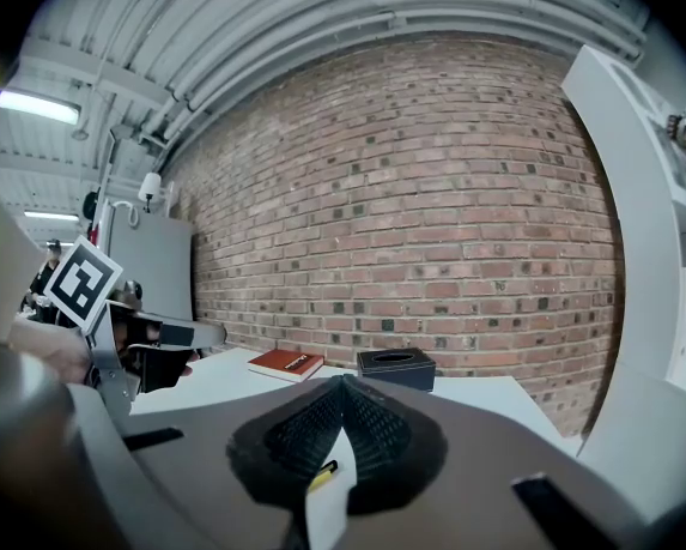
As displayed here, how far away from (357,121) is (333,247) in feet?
1.821

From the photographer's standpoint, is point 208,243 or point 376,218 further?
point 208,243

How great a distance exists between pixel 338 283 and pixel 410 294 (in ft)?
0.826

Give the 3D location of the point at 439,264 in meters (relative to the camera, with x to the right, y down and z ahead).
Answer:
(0.304, -0.036, 0.529)

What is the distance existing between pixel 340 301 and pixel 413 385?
0.360m

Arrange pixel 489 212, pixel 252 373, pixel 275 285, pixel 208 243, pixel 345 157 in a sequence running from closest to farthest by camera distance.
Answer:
1. pixel 489 212
2. pixel 252 373
3. pixel 345 157
4. pixel 275 285
5. pixel 208 243

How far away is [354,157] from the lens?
0.639 meters

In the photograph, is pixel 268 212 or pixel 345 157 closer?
pixel 345 157

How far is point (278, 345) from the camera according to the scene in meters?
0.742

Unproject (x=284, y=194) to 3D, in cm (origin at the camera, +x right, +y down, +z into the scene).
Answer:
(-25.9, -35.6, 75.1)

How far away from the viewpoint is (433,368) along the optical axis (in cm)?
41.5

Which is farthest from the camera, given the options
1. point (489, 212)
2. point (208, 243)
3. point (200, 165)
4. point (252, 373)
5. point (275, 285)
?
point (200, 165)

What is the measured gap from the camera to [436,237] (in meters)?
0.534

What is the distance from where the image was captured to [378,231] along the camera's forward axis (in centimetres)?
60.0

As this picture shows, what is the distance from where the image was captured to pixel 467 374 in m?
0.474

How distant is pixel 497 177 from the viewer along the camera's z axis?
17.99 inches

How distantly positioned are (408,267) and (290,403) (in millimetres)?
553

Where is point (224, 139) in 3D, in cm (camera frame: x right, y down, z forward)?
(-83.4, -96.4, 98.7)

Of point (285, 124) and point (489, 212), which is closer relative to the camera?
point (489, 212)

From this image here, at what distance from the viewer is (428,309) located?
537 millimetres

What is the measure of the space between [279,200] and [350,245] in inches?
15.78

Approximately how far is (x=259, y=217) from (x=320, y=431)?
0.894m

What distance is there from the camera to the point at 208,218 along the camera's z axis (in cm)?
97.1
